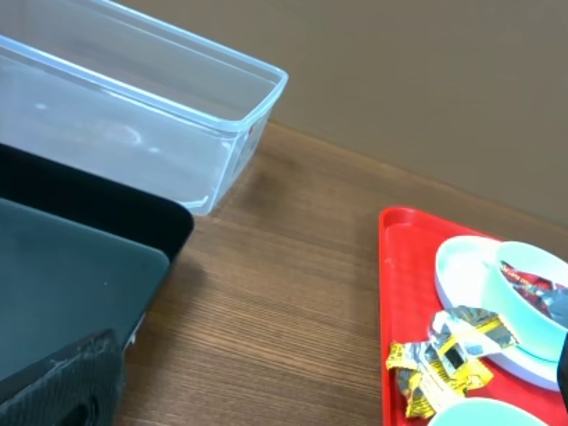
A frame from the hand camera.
which way to nudge the arm for the black tray at (40,246), left or right
Format: JSON
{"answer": "left"}
What is the remaining forward travel for the fingers to reach the black tray at (40,246)? Answer in meters. Format: JSON
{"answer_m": 0.181}
